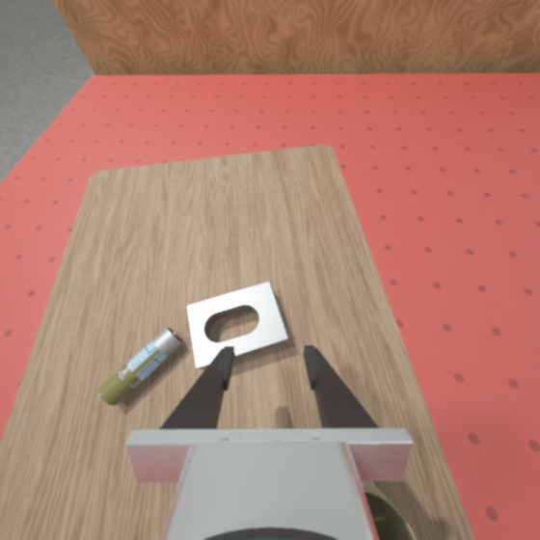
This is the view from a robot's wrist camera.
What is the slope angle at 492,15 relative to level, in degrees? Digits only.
90
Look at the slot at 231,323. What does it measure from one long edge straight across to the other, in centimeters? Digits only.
2.9
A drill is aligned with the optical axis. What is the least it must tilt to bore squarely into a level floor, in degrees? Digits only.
27
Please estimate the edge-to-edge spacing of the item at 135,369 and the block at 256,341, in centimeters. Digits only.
1.2
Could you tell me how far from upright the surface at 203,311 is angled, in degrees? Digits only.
89
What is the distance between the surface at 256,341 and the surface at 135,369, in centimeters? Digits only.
10.4
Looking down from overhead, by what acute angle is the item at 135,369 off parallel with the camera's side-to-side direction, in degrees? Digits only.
46
